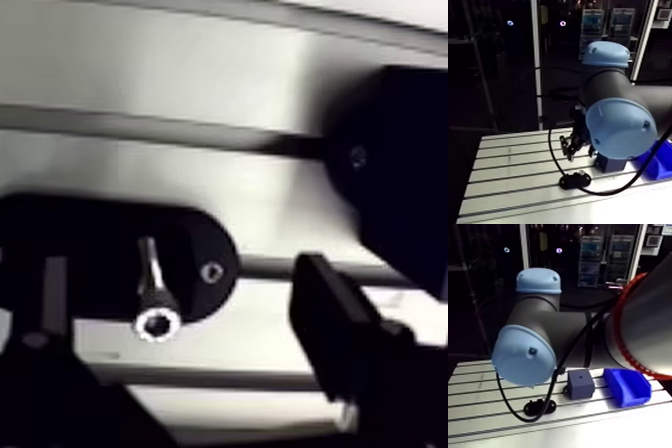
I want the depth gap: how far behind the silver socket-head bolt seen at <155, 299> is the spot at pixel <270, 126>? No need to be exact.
Approx. 44 mm
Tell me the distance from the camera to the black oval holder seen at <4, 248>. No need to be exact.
Approx. 244 mm
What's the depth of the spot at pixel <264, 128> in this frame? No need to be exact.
Approx. 267 mm
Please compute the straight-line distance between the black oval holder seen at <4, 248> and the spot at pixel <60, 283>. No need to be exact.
Approx. 97 mm
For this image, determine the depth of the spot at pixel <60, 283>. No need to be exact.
Approx. 157 mm
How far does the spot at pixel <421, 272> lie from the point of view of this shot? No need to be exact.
Approx. 234 mm
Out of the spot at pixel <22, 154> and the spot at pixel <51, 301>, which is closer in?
The spot at pixel <51, 301>
